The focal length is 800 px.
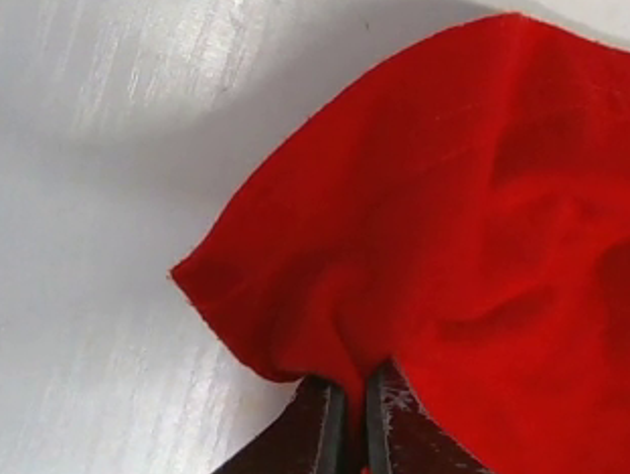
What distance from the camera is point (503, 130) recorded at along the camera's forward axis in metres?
0.160

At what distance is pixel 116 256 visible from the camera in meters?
0.164

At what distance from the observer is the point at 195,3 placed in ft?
0.510

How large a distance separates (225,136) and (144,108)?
0.017 meters

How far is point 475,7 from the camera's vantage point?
170mm

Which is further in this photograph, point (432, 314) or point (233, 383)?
point (233, 383)

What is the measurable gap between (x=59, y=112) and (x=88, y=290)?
1.41 inches

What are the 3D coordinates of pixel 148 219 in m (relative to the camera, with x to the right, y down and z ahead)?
(-0.033, -0.003, 0.164)

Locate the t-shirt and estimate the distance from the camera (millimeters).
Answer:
(624,288), 176 millimeters

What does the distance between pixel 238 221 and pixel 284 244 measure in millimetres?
10

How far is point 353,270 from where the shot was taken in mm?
147

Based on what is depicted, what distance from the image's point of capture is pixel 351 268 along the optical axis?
0.148 metres

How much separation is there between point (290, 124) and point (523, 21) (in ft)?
0.170

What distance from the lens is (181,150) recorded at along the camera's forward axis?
162 mm

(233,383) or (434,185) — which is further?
(233,383)

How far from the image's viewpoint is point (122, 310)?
0.167 metres

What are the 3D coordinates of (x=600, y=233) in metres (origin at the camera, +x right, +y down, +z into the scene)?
(0.063, -0.001, 0.171)
